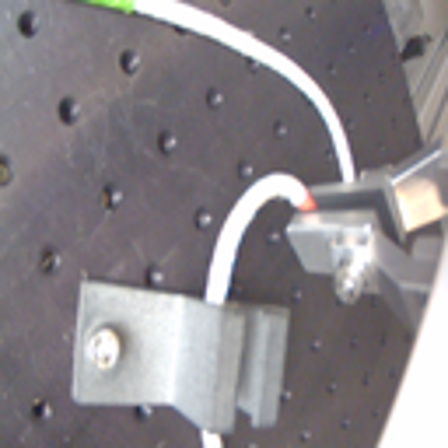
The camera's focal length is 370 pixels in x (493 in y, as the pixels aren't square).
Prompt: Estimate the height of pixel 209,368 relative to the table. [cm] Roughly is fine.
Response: roughly 2 centimetres

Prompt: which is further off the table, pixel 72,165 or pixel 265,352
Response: pixel 265,352

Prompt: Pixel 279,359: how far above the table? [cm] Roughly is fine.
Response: roughly 3 centimetres

